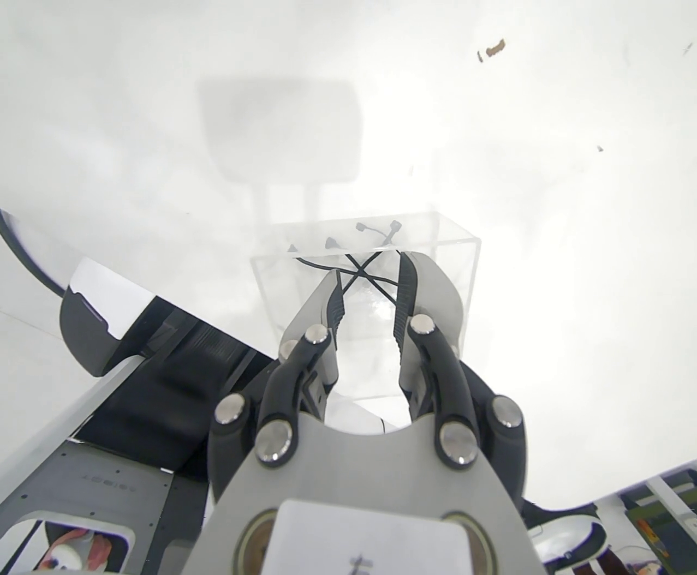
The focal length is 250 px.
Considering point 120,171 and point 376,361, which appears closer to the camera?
point 120,171

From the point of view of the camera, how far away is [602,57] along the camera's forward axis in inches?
3.60

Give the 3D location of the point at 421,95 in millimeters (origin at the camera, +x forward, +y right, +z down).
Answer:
(102, 33, -89)

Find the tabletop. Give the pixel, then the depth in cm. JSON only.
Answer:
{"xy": [546, 164], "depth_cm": 11.5}

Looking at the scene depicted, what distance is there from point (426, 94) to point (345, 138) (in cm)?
4.2

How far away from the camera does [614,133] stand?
0.349 feet

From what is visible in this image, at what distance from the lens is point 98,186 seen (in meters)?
0.12

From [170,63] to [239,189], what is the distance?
52 millimetres

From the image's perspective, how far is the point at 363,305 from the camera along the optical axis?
16.2 cm

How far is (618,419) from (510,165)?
299mm

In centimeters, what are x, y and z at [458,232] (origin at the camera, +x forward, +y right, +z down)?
(13.5, 6.5, -3.3)

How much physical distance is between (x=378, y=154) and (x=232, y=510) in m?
0.13

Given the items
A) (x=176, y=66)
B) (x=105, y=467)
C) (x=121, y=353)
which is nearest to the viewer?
(x=176, y=66)

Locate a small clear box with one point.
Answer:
(458, 244)

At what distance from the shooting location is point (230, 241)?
13.9cm

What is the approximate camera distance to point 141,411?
0.49 m

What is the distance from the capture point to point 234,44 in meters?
0.10

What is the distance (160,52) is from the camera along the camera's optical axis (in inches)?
3.88

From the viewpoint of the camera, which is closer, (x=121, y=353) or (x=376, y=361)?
(x=376, y=361)
